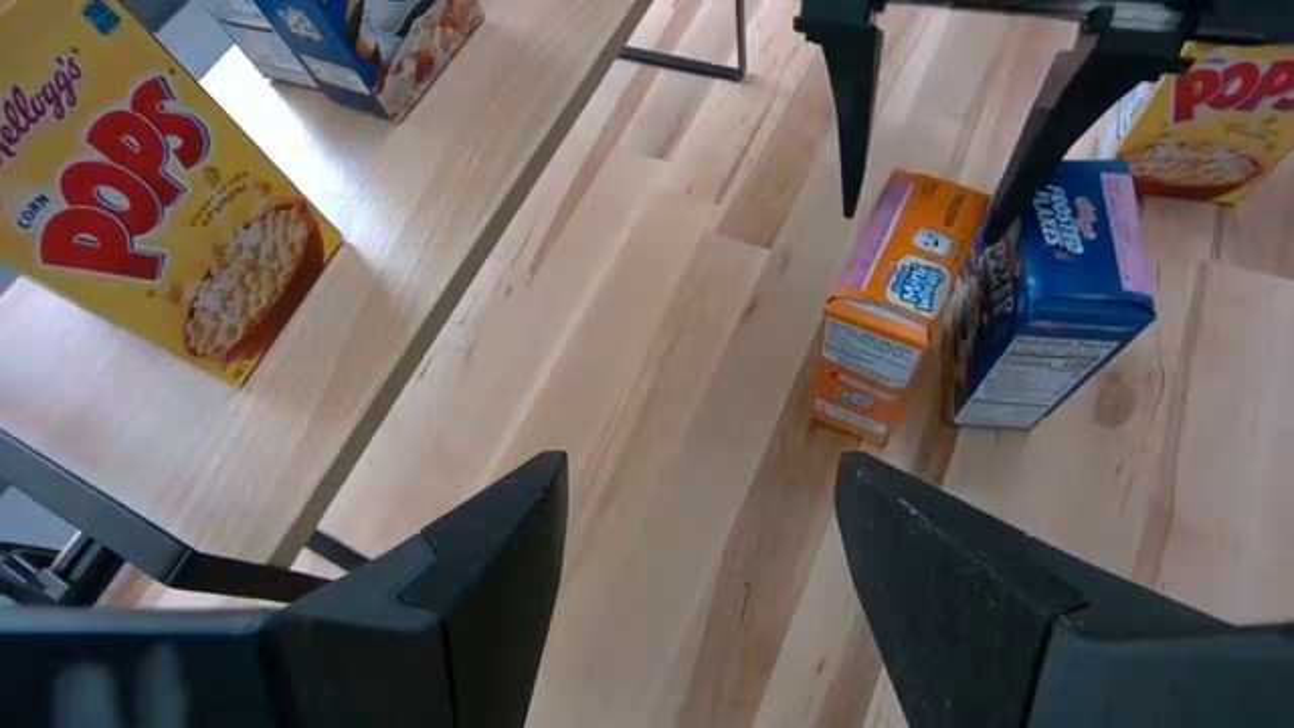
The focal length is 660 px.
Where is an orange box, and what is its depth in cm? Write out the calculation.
Location: (892, 294)
Endpoints: (838, 280), (940, 322)
Apparent size = √((940 − 838)² + (322 − 280)²) = 110 px
Real size ≈ 4.0 cm
Distance from the camera = focal length × real size ÷ apparent size = 660 × 4.0 ÷ 110 = 24.0 cm
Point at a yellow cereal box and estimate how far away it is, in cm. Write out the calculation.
Location: (158, 223)
Endpoints: (54, 289), (197, 83)
Apparent size = √((197 − 54)² + (289 − 83)²) = 251 px
Real size ≈ 7.2 cm
Distance from the camera = focal length × real size ÷ apparent size = 660 × 7.2 ÷ 251 = 18.9 cm
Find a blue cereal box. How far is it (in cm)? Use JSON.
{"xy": [1058, 296], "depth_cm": 23.1}
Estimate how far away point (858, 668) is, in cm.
30.1
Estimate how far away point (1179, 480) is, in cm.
31.2
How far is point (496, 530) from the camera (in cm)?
7.5
